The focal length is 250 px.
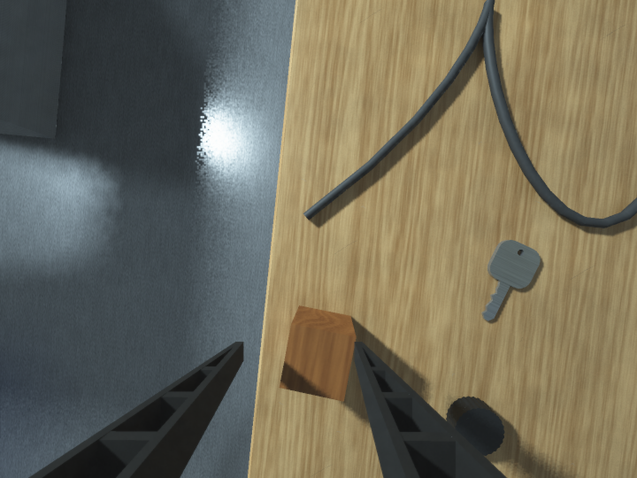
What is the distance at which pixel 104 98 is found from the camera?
88.7 centimetres

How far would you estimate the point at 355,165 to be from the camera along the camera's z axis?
0.538ft

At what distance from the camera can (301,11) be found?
0.164 metres

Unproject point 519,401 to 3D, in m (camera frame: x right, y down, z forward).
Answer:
(0.130, 0.105, 0.161)

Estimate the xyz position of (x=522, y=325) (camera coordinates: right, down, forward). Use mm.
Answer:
(131, 55, 161)

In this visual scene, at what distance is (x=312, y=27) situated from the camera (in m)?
0.164

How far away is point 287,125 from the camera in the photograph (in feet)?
0.543

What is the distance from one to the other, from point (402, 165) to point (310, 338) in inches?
4.73

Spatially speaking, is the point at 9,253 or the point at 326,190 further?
the point at 9,253

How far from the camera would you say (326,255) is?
166 mm

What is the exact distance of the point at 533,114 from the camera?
159 mm

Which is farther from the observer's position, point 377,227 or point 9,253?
point 9,253

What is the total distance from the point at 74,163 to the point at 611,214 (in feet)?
4.306

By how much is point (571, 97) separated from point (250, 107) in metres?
0.887

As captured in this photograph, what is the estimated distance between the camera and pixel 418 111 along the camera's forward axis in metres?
0.157

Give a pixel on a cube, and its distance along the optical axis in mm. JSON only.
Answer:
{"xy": [318, 353], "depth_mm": 132}

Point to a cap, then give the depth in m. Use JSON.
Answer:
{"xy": [477, 424], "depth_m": 0.152}

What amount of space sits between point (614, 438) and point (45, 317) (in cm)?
140.4

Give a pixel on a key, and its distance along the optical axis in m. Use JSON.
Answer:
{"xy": [510, 272], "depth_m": 0.158}
